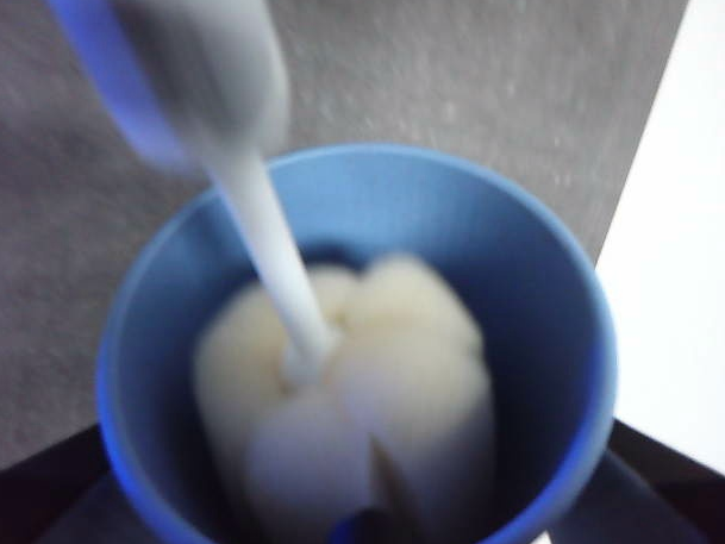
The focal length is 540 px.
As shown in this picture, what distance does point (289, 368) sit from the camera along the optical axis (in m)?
0.095

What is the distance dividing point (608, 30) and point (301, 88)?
361 millimetres

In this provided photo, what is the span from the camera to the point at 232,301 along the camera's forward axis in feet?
0.343

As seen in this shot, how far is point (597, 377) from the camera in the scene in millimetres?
73

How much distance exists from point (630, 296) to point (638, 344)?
60mm

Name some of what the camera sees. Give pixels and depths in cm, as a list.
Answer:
- cup (522, 282): 9.7 cm

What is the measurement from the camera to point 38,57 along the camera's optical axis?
0.499 feet

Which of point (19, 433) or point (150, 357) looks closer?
point (150, 357)

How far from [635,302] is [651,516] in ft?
2.150

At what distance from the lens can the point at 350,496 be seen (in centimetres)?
8.2

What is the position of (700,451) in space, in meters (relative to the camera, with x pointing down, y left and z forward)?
(0.212, -0.398, 0.634)

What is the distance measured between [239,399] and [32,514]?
0.113 ft

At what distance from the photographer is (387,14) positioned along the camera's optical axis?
25.1 centimetres

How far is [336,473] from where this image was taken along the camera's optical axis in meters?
0.084

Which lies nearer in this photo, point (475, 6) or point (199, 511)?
point (199, 511)

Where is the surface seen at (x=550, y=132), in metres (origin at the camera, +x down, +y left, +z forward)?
(-0.116, -0.157, 0.447)

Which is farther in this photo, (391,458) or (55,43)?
(55,43)

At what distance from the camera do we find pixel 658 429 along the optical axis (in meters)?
0.662
